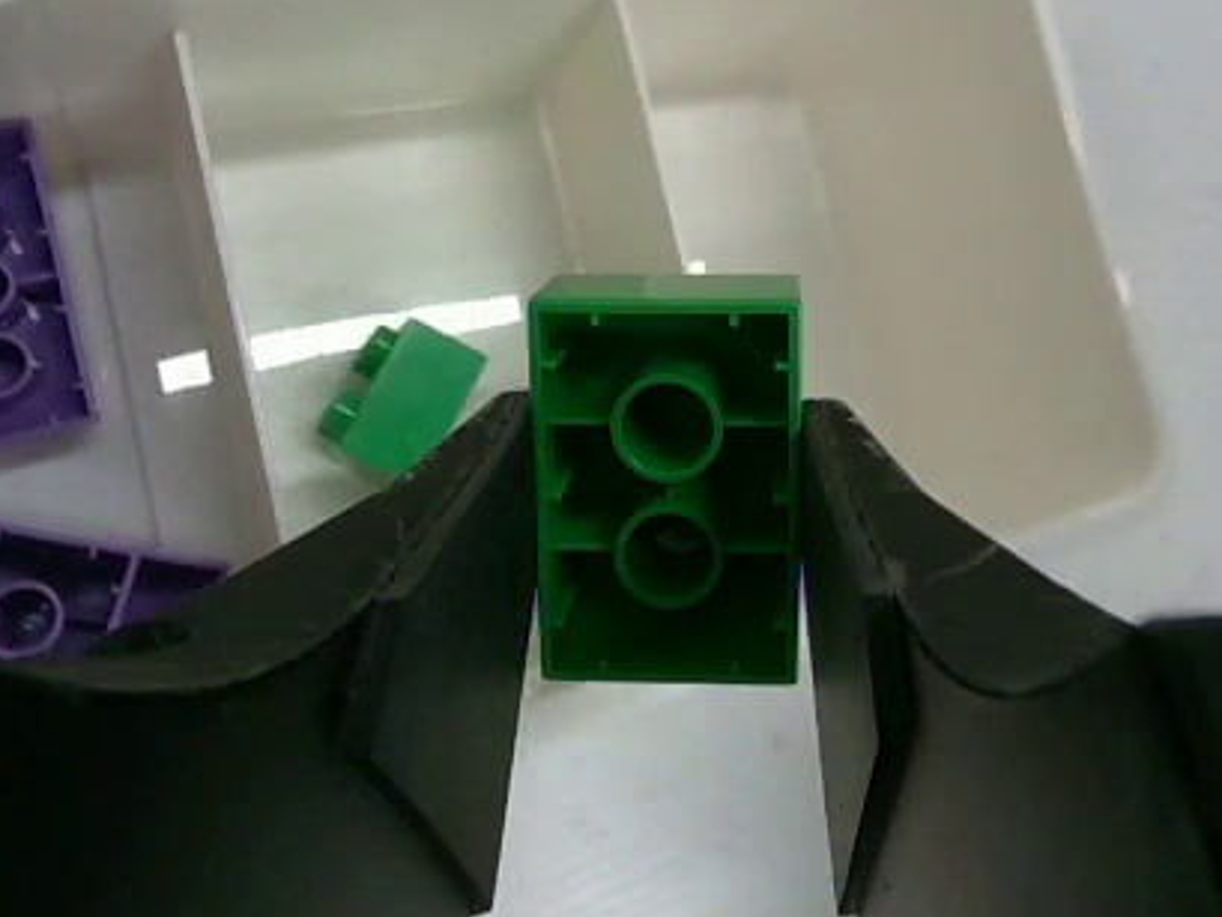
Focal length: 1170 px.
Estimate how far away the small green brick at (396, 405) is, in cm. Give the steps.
Real size ≈ 3.2 cm
Opposite edges: (362, 468), (438, 332)
Size in the image = √((438 - 362)² + (468 - 332)²) = 156 px
Depth = focal length · real size / size in the image = 1170 · 3.2 / 156 = 24.0 cm
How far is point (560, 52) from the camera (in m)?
0.27
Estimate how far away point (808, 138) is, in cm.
33.3
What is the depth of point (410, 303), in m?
0.28
